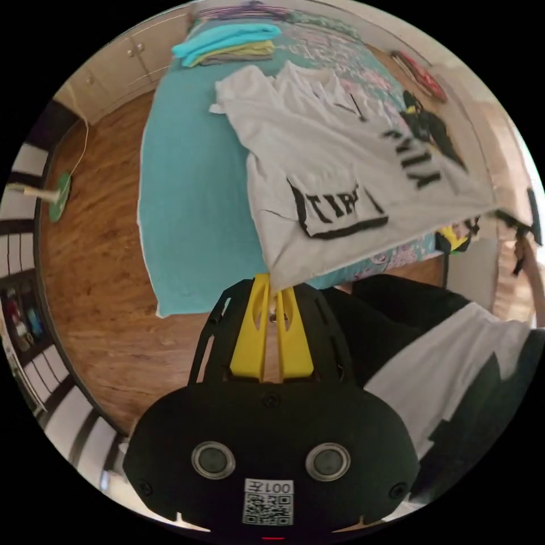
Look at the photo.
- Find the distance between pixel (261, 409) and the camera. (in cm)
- approximately 4.4 cm
